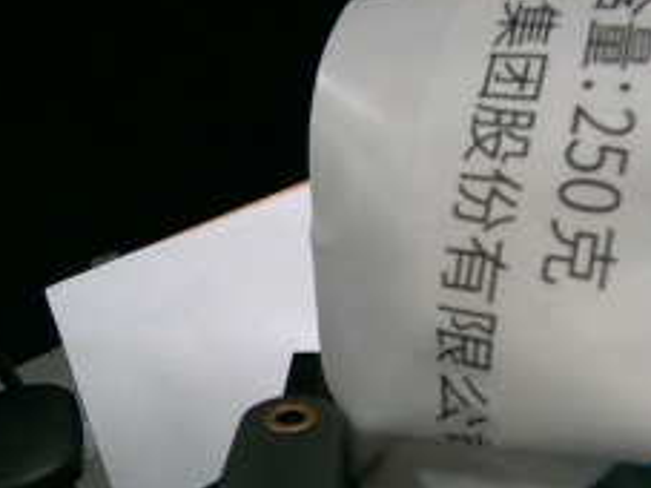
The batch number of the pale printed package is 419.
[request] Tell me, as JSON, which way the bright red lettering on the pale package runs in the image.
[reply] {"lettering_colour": "black or dark grey, not bright red", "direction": "roughly top to bottom"}
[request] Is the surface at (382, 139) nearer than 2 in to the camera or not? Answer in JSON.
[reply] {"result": false}
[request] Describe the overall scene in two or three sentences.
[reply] A pale, glossy package with dark printed Chinese characters fills the right side of the view, turned so the text runs down the image. Behind it to the left is a plain white sheet or panel against a very dark background. Dark gripper parts, one with a brass-coloured ring, show along the bottom edge.
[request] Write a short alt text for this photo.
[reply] A pale package with dark Chinese print sits close to the camera, with a white panel behind it and dark gripper parts below.
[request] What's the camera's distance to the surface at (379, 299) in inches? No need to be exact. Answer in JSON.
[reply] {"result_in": 3}
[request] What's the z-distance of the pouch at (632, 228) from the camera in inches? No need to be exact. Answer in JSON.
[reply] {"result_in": 2}
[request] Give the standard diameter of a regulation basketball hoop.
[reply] 18 inches (about 46 cm)
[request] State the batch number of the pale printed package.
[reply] The pale printed package's batch number is 419.
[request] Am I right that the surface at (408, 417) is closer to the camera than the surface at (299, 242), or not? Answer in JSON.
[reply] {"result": true}
